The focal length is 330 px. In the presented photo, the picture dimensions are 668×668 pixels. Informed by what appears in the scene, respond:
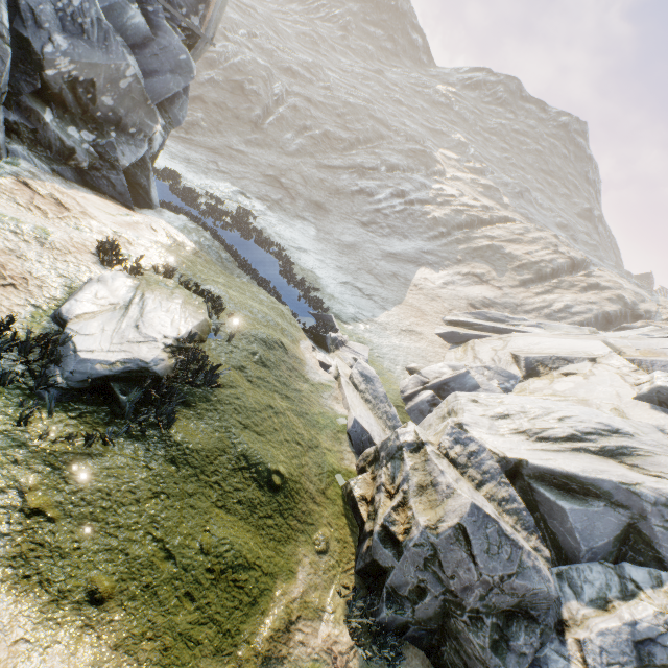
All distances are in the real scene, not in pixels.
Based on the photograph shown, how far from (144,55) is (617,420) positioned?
1906 centimetres

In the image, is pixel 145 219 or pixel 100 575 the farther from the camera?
pixel 145 219

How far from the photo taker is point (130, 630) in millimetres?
3148

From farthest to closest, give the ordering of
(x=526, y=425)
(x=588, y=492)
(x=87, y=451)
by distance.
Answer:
1. (x=526, y=425)
2. (x=588, y=492)
3. (x=87, y=451)

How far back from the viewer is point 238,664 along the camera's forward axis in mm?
3570

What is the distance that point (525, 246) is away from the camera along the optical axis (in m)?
34.6

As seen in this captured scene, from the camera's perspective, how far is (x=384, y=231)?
29688mm

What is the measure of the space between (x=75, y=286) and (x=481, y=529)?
25.0ft

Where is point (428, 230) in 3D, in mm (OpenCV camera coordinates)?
(9041, -9940, 31969)

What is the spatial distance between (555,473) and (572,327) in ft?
64.8

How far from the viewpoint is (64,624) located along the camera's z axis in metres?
2.86

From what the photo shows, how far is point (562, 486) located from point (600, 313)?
26.8 m

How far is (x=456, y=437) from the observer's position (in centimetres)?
682

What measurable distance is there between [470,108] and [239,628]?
10114 centimetres

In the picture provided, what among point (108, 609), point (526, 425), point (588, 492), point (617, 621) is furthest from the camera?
point (526, 425)

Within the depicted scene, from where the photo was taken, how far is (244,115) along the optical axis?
31.0m

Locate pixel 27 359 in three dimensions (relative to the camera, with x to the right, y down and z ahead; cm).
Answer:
(-395, 33, 430)

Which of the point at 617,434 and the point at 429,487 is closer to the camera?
the point at 429,487

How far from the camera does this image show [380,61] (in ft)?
262

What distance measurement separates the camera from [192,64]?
1245 centimetres

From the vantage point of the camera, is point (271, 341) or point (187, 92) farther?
point (187, 92)

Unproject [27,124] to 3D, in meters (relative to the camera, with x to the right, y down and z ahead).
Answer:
(-7.16, -4.89, 7.80)

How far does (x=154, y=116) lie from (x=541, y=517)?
50.3ft
